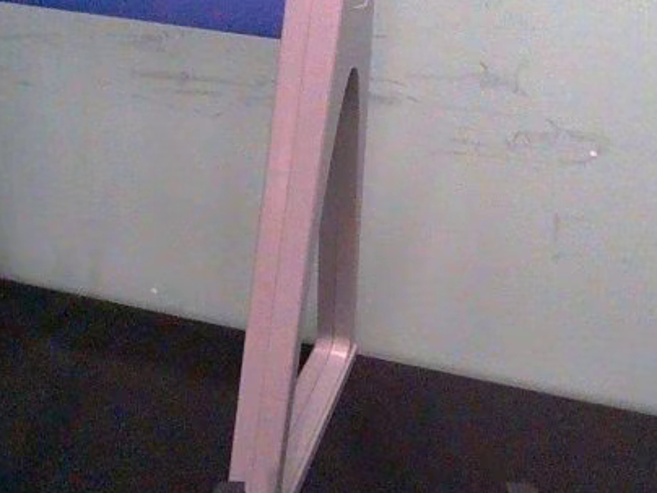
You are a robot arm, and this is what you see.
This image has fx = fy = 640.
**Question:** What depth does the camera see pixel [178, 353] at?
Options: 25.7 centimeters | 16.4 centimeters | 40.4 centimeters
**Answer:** 40.4 centimeters

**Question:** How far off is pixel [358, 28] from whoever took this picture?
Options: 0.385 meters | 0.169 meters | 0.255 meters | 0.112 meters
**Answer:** 0.255 meters

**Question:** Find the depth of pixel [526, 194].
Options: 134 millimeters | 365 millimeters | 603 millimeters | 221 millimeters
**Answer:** 365 millimeters

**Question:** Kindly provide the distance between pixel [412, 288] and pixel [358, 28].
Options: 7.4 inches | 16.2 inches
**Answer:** 7.4 inches

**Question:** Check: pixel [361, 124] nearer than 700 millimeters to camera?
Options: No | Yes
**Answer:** Yes

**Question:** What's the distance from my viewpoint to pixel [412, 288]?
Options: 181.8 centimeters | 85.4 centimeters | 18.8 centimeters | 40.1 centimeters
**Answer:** 40.1 centimeters

